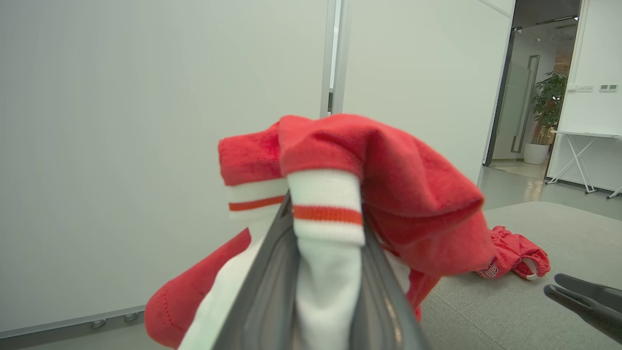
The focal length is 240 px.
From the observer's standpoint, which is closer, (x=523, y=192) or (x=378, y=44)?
(x=378, y=44)

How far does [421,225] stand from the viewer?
7.7cm

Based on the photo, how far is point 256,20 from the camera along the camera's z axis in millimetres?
657

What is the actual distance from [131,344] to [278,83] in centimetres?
85.5

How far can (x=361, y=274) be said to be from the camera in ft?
0.217

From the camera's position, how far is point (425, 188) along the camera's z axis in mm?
71

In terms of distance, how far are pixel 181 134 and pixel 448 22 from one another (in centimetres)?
108.9

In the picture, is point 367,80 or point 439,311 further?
point 367,80

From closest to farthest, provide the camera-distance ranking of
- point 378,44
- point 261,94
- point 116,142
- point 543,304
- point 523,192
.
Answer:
point 543,304 < point 116,142 < point 261,94 < point 378,44 < point 523,192

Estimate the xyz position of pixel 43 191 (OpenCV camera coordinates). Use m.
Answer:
(-0.627, 0.040, 0.544)

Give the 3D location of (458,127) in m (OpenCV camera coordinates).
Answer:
(0.711, -0.231, 1.149)

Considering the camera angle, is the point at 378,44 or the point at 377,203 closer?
the point at 377,203

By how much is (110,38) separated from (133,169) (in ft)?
1.015

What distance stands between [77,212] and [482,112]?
1.633 metres

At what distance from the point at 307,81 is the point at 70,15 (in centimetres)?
58.5

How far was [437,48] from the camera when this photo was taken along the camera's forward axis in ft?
3.174

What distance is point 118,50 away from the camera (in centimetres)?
54.2

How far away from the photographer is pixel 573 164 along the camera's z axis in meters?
3.085

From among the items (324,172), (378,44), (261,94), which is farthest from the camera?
(378,44)

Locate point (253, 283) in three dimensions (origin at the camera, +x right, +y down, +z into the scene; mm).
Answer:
(-14, 27, 62)

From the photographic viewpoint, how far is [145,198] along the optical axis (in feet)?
2.127

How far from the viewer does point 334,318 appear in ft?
0.204

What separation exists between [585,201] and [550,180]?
2.648 ft
